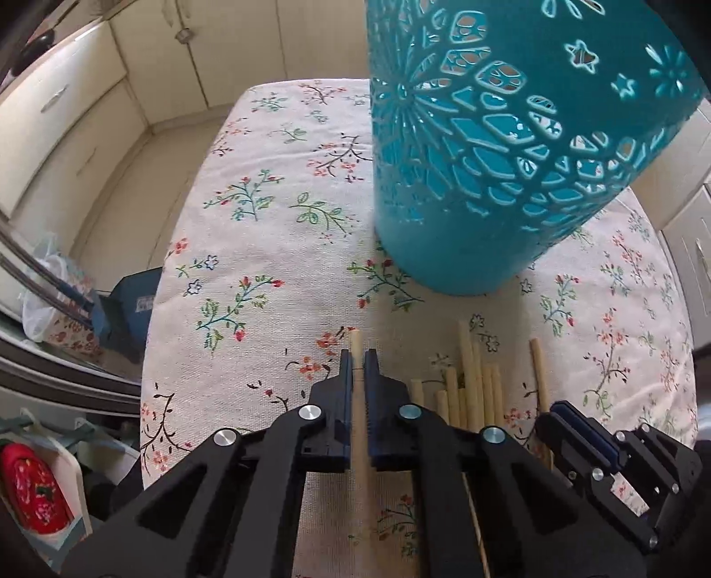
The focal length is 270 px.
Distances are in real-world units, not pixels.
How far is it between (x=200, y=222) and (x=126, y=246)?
82.5 cm

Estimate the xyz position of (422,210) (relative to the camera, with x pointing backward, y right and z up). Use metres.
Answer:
(-0.099, 0.026, 0.030)

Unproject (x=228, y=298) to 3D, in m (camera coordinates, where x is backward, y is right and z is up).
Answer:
(-0.140, -0.069, -0.005)

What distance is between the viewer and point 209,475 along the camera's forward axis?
49mm

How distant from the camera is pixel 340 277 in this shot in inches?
5.81

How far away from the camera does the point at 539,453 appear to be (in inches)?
4.11

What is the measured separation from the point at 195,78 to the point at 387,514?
129.8cm

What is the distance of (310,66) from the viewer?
2.428 feet

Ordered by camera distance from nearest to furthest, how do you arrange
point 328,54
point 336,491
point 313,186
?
point 336,491
point 313,186
point 328,54

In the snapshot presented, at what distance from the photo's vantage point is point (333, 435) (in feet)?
0.235

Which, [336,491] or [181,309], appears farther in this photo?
[181,309]

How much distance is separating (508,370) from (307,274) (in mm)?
123

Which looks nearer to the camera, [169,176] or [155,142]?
[169,176]

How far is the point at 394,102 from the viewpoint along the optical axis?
0.229 feet

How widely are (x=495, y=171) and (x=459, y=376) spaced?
0.332 feet

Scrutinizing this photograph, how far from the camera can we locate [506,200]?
0.069 m

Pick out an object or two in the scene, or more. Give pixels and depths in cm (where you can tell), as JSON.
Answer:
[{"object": "floral tablecloth", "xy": [266, 248], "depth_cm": 15.4}, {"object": "plastic bag", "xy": [39, 311]}, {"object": "teal cut-out basket", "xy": [510, 155], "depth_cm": 5.5}, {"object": "blue box", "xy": [129, 307], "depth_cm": 55.5}, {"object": "lone chopstick", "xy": [539, 377], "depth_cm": 12.3}]

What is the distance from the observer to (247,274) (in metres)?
0.146
